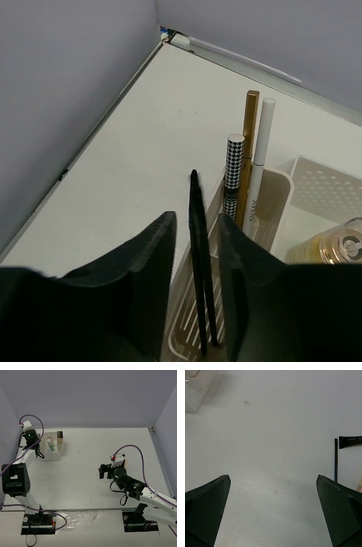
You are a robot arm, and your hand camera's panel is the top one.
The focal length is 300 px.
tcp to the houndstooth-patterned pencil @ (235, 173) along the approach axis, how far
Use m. 0.037 m.
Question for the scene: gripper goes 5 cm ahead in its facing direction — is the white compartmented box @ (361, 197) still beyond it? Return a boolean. True
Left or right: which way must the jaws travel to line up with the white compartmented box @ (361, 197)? Right.
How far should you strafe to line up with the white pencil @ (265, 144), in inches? 1.5 in to the right.
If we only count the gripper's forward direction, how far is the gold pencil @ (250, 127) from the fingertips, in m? 0.048 m.
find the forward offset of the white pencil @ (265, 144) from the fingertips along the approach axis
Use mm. 45 mm.
